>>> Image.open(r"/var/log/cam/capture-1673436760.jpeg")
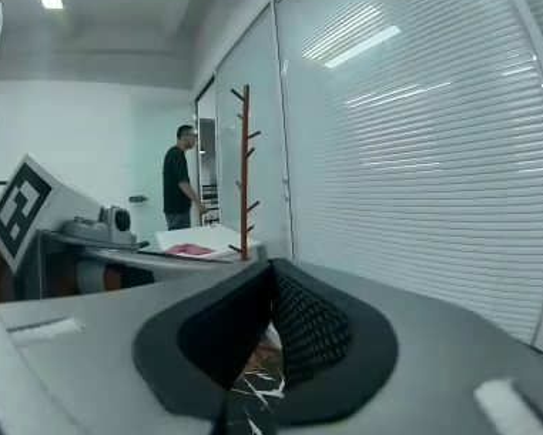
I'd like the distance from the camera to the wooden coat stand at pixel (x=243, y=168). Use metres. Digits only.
1.190
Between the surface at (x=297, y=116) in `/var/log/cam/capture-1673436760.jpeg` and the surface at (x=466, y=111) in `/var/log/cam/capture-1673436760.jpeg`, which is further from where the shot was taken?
surface at (x=297, y=116) in `/var/log/cam/capture-1673436760.jpeg`
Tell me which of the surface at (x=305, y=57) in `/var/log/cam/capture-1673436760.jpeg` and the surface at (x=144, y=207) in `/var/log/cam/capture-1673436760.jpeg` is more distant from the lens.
surface at (x=144, y=207) in `/var/log/cam/capture-1673436760.jpeg`
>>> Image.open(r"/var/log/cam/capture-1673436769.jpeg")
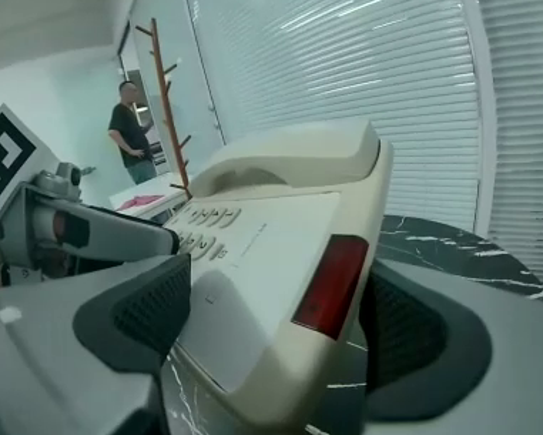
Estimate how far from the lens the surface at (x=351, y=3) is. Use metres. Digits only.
0.382
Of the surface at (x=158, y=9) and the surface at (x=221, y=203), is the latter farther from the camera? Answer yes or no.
no
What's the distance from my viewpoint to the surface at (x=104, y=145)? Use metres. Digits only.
2.497
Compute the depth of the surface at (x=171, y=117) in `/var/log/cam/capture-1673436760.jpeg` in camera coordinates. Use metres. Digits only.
2.922
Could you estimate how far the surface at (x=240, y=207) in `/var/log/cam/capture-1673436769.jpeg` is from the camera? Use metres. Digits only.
0.119
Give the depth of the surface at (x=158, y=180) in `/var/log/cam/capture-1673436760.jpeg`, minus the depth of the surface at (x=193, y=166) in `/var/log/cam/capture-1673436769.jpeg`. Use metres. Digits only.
1.389
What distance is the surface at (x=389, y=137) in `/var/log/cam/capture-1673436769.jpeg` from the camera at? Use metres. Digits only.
0.547
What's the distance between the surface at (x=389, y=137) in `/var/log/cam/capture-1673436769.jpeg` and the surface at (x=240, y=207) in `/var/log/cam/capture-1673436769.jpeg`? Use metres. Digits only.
0.603
